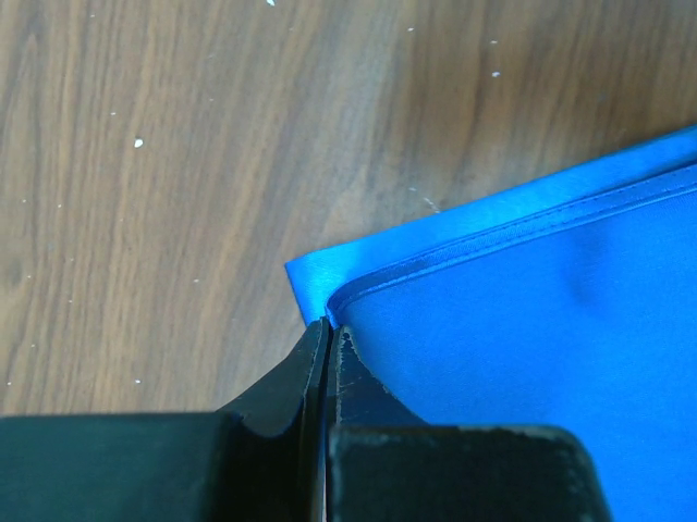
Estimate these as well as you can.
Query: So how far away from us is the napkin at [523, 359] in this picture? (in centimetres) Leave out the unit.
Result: 15.4
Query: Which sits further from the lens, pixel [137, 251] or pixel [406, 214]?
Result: pixel [137, 251]
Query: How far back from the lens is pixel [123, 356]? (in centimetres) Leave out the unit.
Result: 20.0
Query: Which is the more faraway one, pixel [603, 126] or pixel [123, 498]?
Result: pixel [603, 126]
